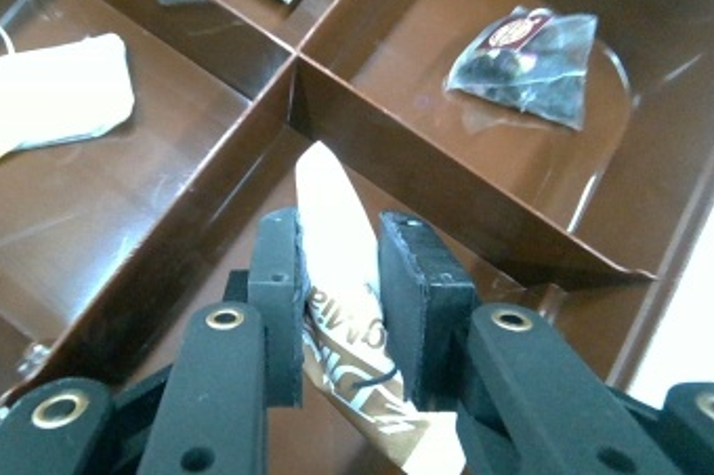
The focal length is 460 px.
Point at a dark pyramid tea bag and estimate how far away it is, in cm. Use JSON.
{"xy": [528, 64], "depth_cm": 17.8}
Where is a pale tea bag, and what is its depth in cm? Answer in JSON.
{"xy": [45, 95], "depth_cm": 17.3}
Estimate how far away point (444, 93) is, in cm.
19.5
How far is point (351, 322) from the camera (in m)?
0.091
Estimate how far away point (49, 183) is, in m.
0.172
